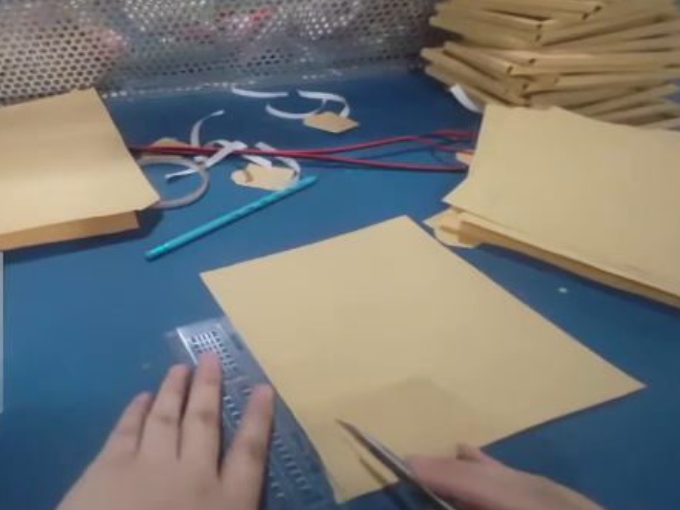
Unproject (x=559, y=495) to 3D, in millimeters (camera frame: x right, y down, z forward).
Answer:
(67, 105, 229)

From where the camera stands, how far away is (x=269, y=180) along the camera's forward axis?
436 mm

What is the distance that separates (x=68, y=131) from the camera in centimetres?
42.6

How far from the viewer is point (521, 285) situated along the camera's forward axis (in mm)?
395

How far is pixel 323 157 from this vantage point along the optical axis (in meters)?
0.467

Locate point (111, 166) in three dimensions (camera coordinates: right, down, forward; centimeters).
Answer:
(-19.8, -10.2, 40.4)

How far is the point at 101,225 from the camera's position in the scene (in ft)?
1.127

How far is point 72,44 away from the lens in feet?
1.662

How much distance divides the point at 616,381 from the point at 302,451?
178 mm

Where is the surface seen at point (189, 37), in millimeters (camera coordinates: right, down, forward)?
(-177, -370, 568)

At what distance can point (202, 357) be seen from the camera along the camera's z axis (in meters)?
0.298

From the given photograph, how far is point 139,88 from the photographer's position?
0.523 metres

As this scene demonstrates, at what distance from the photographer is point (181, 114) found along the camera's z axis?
503 mm

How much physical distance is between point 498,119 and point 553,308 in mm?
234
